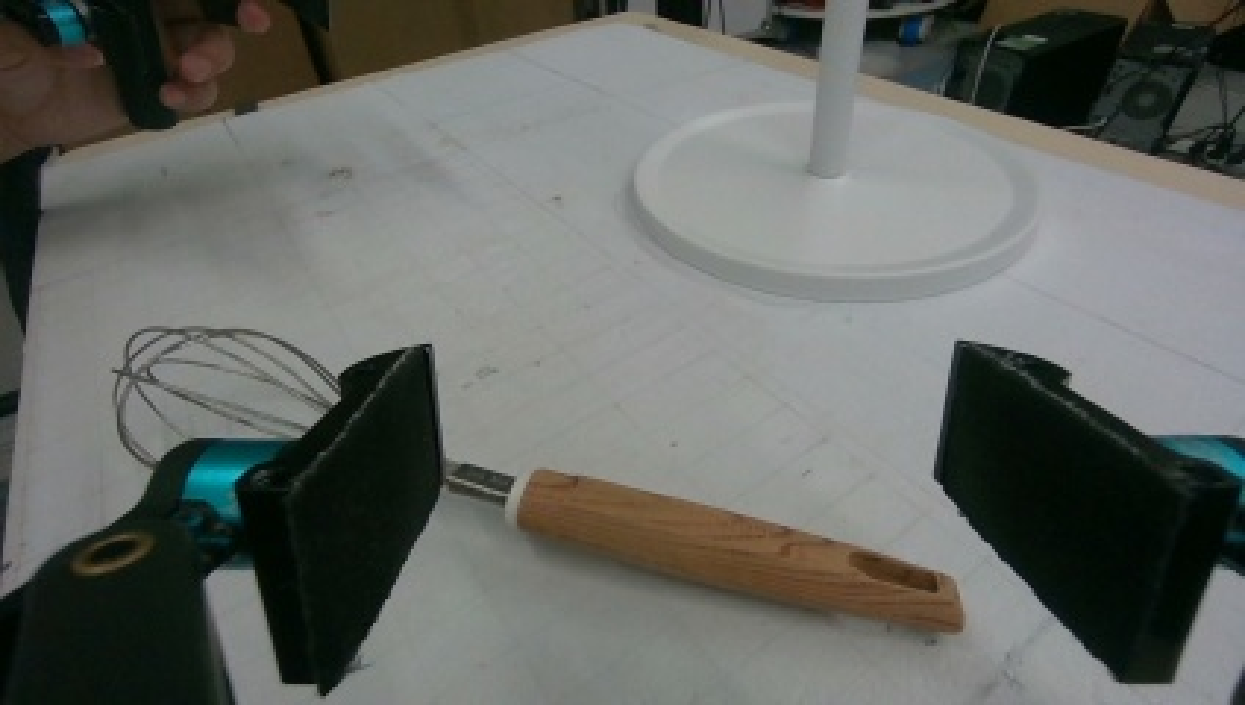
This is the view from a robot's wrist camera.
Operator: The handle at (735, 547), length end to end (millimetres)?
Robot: 119 millimetres.
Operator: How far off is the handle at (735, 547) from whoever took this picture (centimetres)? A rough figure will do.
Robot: 16 centimetres.
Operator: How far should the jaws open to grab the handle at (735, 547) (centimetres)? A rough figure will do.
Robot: 2 centimetres.
